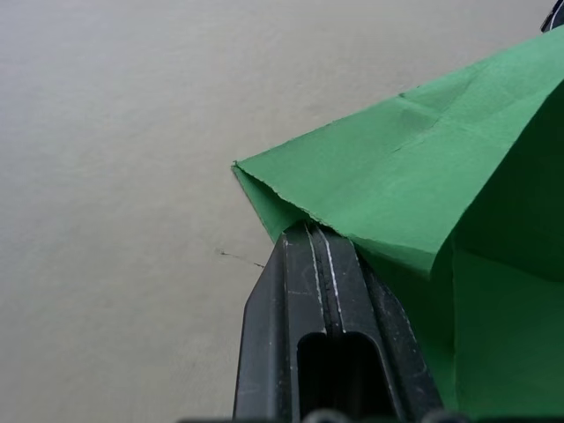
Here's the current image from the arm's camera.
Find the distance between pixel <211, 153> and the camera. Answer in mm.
Approximately 112 mm

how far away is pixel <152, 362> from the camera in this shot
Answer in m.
Approximately 0.080 m

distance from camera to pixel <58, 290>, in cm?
Approximately 8.5 cm

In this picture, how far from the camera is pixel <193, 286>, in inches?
Approximately 3.6 in

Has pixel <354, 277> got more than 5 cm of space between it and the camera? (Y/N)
Y

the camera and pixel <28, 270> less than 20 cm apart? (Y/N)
Y

